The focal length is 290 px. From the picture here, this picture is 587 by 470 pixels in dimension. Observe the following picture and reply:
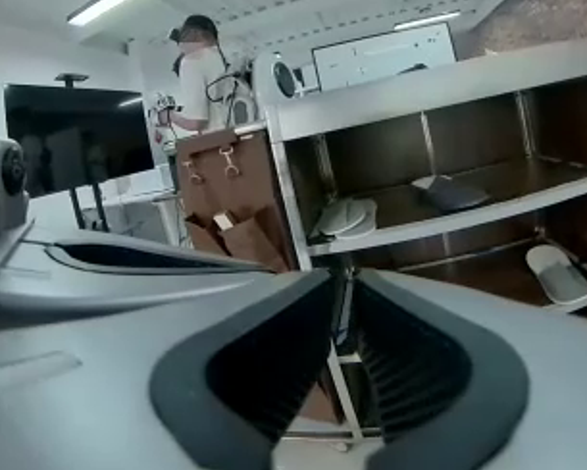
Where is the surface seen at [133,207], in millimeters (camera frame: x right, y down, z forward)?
(-1809, -225, 3230)

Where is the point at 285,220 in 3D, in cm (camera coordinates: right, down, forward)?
(-1.7, -3.1, 65.2)

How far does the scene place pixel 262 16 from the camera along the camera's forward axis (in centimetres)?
333.5

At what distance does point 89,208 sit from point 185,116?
2415 mm

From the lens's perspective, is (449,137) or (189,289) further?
(449,137)

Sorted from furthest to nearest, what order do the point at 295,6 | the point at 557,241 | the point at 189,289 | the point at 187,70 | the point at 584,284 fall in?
1. the point at 295,6
2. the point at 187,70
3. the point at 557,241
4. the point at 584,284
5. the point at 189,289

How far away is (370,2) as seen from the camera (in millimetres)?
3271

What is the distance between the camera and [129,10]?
2444mm

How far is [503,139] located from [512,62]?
0.504 metres

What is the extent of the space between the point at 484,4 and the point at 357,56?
144.86 inches

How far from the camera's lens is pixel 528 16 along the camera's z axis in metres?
2.296

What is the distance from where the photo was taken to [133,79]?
141.43 inches

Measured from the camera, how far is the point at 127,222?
3.327 metres

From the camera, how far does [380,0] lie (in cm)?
322.9

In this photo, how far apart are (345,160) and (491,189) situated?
1.591ft

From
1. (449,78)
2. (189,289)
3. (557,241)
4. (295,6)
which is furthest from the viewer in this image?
(295,6)

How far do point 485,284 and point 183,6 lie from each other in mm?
4008

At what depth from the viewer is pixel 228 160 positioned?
2.005 ft

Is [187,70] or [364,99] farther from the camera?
[187,70]

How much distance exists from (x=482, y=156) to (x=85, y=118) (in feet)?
8.473

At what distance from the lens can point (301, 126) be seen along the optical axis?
530mm

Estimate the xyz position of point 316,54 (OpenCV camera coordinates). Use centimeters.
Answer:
(15.4, -142.2, 202.0)

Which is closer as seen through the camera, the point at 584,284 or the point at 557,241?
the point at 584,284
